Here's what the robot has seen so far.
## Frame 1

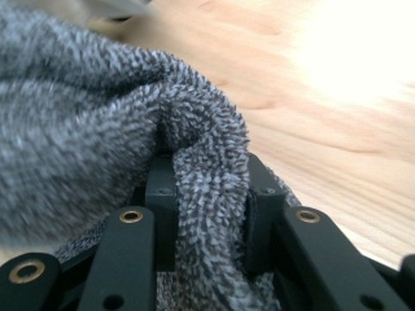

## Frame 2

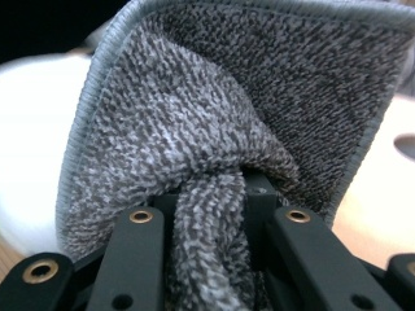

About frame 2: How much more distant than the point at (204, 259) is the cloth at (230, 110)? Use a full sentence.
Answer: The depth of the cloth at (230, 110) exceeds that of the point at (204, 259) by 0.021 meters.
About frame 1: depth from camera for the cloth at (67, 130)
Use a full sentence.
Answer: The distance from the camera to the cloth at (67, 130) is 0.092 meters.
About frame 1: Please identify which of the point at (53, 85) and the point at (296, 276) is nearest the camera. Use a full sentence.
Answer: For the point at (53, 85) versus the point at (296, 276), closer to the camera is the point at (296, 276).
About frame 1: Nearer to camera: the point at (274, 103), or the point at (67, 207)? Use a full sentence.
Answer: Between the point at (274, 103) and the point at (67, 207), the one that comes first in depth is the point at (67, 207).
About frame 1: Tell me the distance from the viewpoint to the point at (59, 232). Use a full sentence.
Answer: The distance from the camera to the point at (59, 232) is 0.100 meters.
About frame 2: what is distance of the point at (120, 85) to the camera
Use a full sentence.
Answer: The distance from the camera to the point at (120, 85) is 0.078 meters.
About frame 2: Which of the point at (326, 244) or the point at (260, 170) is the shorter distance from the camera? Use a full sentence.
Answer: Of the point at (326, 244) and the point at (260, 170), the camera is closer to the point at (326, 244).
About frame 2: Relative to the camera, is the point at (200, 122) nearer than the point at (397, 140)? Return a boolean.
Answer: True
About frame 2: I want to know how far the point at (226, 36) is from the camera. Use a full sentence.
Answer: The estimated depth of the point at (226, 36) from the camera is 0.086 meters.
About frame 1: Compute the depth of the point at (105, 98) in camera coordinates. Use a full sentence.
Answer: By my estimate, the point at (105, 98) is 0.096 meters from the camera.
